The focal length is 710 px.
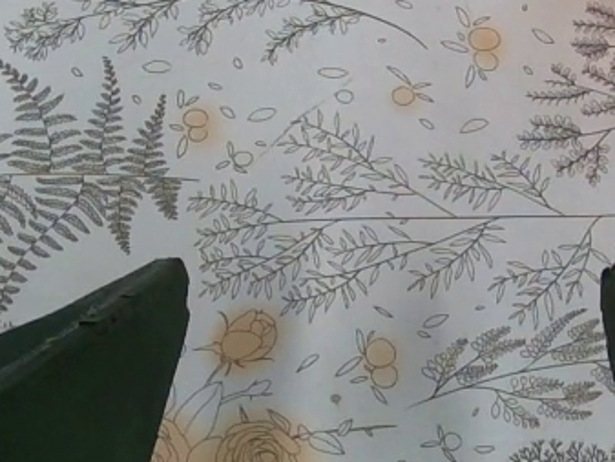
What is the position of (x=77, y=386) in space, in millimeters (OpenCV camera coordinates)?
(-32, 22, 106)

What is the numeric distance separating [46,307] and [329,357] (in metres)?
0.096

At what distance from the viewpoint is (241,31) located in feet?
0.920

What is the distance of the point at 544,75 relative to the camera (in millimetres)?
270

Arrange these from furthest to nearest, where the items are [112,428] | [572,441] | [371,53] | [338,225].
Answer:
1. [371,53]
2. [338,225]
3. [572,441]
4. [112,428]

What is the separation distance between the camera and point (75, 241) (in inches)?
10.15

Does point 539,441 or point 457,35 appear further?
point 457,35

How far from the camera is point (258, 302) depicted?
9.78 inches

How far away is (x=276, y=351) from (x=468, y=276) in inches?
2.78

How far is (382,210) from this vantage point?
256mm

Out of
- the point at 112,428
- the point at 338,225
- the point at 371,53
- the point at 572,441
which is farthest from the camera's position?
the point at 371,53

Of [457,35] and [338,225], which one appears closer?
[338,225]

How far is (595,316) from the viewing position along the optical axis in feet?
0.791

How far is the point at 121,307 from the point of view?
12.1 cm

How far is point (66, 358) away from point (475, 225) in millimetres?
178

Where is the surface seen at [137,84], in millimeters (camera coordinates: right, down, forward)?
(-63, -55, 275)

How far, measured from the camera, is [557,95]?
267 mm

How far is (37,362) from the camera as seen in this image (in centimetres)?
9.7

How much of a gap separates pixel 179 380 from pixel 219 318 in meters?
0.023

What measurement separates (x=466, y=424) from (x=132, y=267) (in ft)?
0.409

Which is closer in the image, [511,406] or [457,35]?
[511,406]

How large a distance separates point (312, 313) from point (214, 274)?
37 millimetres

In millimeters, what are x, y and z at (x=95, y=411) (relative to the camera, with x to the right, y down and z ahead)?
(-31, 27, 113)
